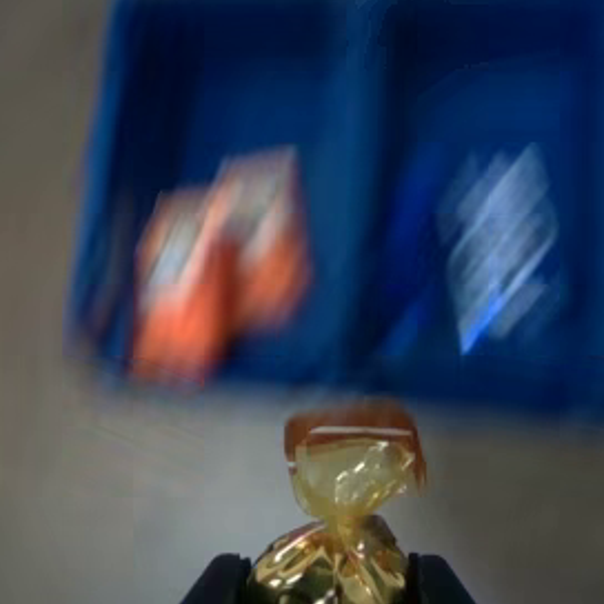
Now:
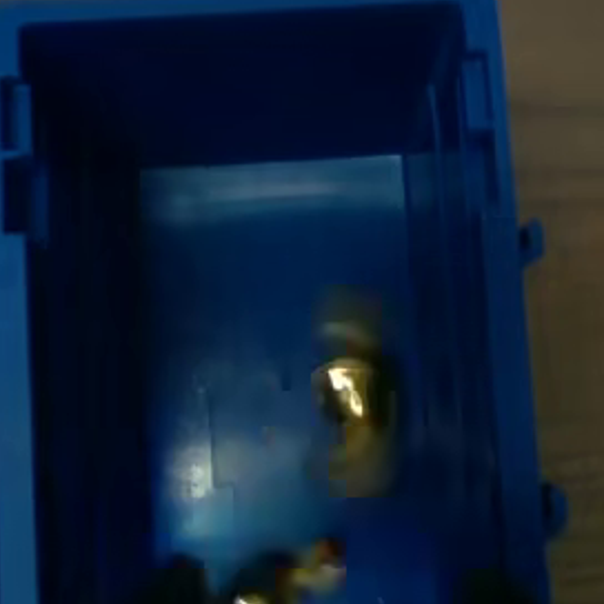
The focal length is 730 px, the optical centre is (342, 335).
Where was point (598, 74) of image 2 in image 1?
out of view
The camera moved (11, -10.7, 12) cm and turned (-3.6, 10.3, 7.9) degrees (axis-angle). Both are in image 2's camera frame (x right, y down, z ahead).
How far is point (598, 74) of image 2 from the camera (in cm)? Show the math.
Match in image 1: out of view, so can't triangulate
Depth by eye ≈ 23.5 cm
